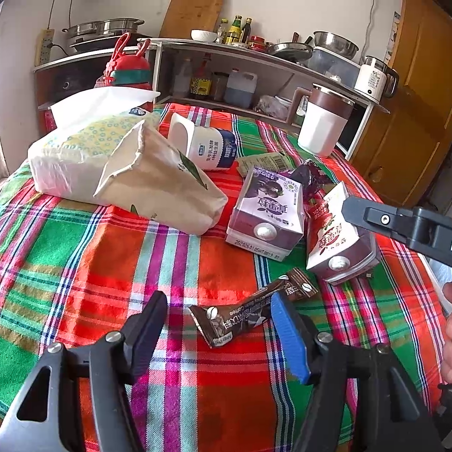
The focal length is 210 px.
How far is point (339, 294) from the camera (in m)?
0.149
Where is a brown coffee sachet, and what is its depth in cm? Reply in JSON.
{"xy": [249, 309], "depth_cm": 11.8}
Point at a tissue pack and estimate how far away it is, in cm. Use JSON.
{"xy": [81, 149], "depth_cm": 12.9}
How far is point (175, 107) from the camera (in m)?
0.354
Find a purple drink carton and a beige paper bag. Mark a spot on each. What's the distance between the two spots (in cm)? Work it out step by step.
Purple drink carton: at (266, 212), depth ≈ 14.0 cm
Beige paper bag: at (159, 181), depth ≈ 13.8 cm
Offset across the image ≈ 7.5 cm
Depth offset = 14.0 - 13.8 = 0.2 cm
Straight-line distance = √(offset across the image² + depth offset²) = √(7.5² + 0.2²) = 7.5 cm
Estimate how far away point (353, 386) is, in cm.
9.5
